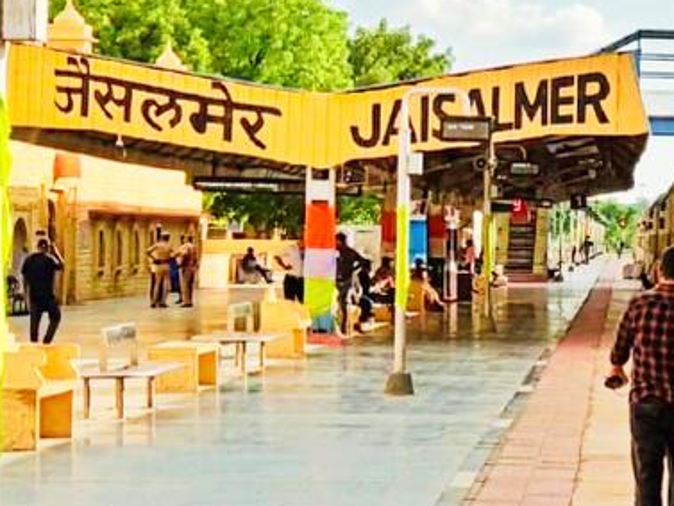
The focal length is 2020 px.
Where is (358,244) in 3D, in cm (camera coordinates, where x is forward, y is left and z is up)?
(5500, -58, 24)

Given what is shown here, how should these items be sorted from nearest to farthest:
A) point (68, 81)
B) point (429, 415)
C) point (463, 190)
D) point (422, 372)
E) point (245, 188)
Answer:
point (429, 415), point (422, 372), point (68, 81), point (245, 188), point (463, 190)

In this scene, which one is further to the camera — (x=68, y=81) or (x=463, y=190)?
(x=463, y=190)

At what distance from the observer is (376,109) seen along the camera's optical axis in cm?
3095

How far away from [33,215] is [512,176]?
12.8 m

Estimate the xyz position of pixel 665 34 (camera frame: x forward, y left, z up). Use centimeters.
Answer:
(5617, -920, 611)

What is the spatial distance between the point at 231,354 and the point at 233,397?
6.83m

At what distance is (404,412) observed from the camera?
65.3 ft

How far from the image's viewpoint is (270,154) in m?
31.3

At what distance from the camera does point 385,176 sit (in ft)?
120

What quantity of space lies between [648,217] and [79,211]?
1611 cm

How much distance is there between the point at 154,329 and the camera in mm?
36008

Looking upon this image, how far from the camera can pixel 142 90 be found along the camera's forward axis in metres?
30.8

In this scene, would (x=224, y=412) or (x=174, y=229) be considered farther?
(x=174, y=229)

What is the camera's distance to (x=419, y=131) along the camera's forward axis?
3008 centimetres

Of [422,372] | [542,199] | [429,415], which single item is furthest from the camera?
[542,199]

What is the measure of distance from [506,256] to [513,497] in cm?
6294

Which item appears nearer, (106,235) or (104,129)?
(104,129)

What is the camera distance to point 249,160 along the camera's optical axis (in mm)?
34478

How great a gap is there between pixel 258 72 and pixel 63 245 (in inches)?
824

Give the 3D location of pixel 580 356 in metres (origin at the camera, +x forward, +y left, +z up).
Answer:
(28.27, -3.41, -1.46)

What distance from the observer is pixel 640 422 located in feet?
31.2

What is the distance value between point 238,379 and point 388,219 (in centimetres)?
1612
